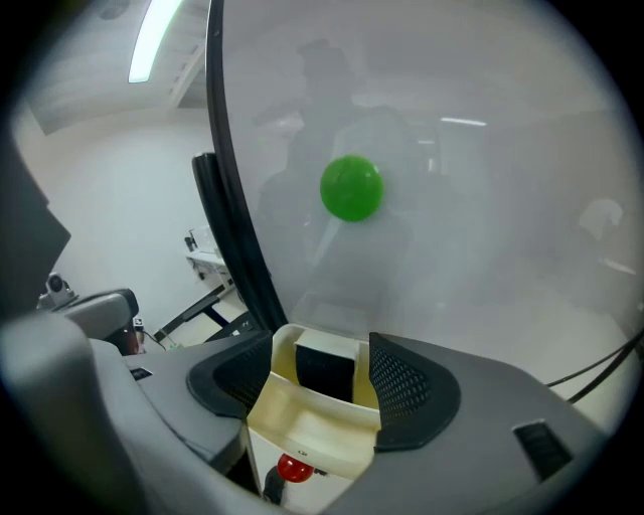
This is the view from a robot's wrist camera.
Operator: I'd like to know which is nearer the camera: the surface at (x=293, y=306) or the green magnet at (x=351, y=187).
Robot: green magnet at (x=351, y=187)
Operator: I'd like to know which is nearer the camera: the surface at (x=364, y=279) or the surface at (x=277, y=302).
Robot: surface at (x=364, y=279)
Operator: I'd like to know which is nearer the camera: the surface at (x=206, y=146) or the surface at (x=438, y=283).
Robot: surface at (x=438, y=283)
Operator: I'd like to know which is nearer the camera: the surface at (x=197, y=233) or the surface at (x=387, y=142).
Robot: surface at (x=387, y=142)
